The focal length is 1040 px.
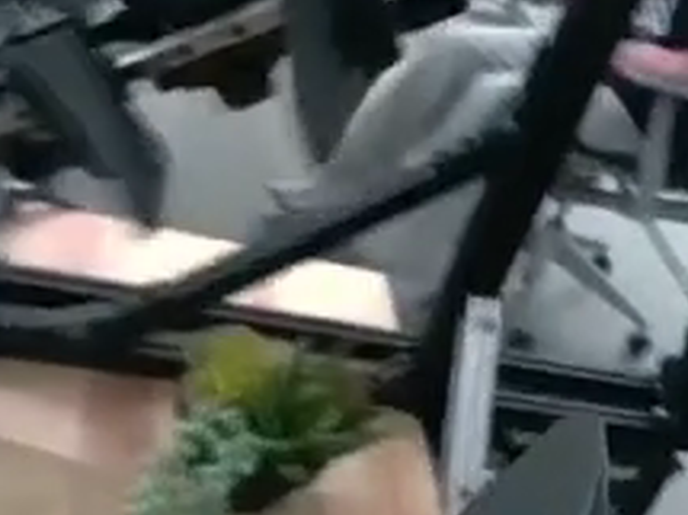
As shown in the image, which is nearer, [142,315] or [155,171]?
[155,171]

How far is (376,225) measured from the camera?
692 mm

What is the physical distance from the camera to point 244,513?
649 mm

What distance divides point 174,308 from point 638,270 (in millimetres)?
2565

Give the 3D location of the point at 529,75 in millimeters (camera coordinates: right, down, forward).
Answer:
(115, -114, 643)

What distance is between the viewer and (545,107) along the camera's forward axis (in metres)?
0.65

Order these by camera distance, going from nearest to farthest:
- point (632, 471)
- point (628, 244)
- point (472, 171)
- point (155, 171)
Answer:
1. point (155, 171)
2. point (472, 171)
3. point (632, 471)
4. point (628, 244)

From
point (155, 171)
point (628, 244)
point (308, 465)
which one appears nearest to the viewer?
point (155, 171)

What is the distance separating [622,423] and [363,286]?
24.7 cm

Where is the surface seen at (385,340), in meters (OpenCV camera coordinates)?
(0.034, 0.064, 0.819)

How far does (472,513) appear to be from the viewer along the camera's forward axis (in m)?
0.08

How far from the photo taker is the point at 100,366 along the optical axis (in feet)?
2.39

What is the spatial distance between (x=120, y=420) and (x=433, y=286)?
0.714 feet

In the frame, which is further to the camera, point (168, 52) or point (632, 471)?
point (632, 471)

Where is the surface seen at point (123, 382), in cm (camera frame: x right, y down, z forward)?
(-13.7, 8.2, 72.5)

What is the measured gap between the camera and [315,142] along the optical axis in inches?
13.50

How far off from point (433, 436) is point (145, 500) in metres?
0.23

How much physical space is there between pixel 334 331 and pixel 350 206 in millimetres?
156

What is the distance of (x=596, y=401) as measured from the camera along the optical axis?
0.83 m

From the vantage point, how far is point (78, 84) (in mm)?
377

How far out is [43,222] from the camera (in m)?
0.84

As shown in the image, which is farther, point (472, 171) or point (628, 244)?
point (628, 244)

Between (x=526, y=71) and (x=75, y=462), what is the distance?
13.91 inches
